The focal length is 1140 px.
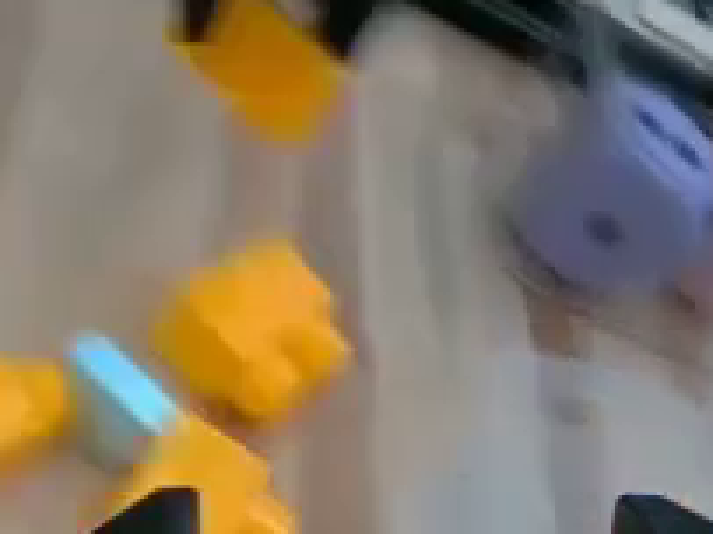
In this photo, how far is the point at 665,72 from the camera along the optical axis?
790mm

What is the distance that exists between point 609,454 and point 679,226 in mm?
119

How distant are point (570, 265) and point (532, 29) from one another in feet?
0.665

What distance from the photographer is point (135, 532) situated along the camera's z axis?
3.63 inches

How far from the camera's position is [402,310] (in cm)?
52.7

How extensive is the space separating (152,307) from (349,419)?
9.3 centimetres

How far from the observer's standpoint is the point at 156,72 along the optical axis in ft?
1.757

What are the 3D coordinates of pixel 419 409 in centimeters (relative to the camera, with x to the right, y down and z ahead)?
(2.7, 6.2, 49.5)

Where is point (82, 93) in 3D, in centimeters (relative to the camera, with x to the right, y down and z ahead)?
(-12.0, -7.5, 50.0)

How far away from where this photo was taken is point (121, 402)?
37.5 centimetres

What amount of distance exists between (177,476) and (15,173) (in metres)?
0.154

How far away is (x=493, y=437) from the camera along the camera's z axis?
50.9cm

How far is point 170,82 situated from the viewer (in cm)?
53.7

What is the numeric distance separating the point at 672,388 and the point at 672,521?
0.532m

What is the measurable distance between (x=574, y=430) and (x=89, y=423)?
254 mm

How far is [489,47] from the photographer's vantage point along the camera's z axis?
725 millimetres

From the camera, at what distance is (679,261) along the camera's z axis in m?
0.587

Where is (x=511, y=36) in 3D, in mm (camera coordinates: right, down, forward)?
(95, -142, 729)
